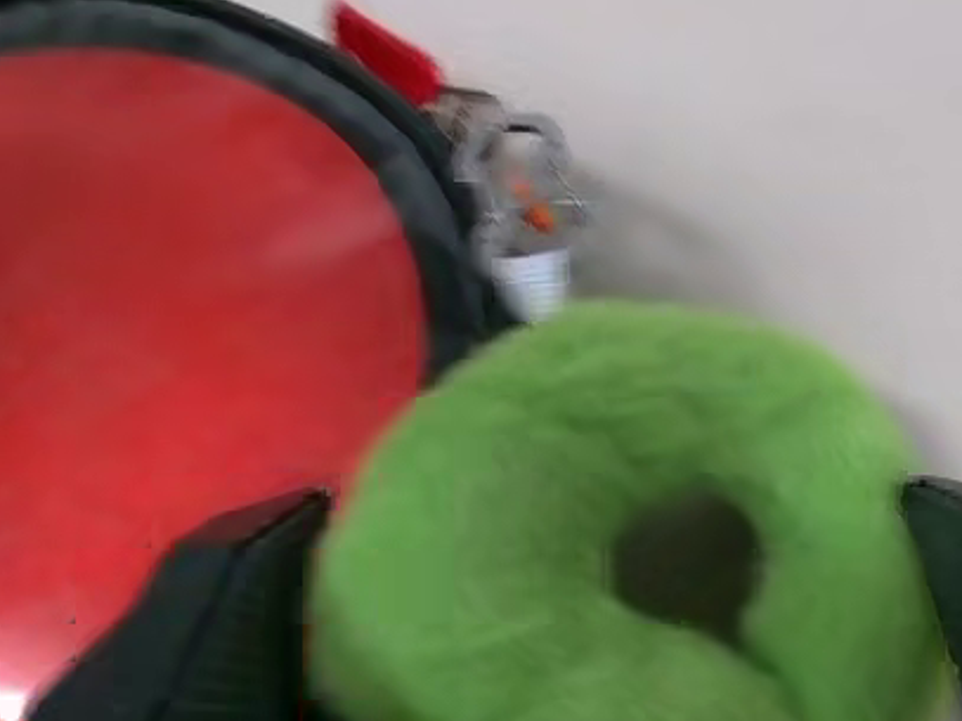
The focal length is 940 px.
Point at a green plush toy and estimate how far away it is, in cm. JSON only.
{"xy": [554, 719], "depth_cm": 8.0}
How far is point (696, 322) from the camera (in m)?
0.102
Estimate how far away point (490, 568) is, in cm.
8.5
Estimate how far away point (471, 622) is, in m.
0.082
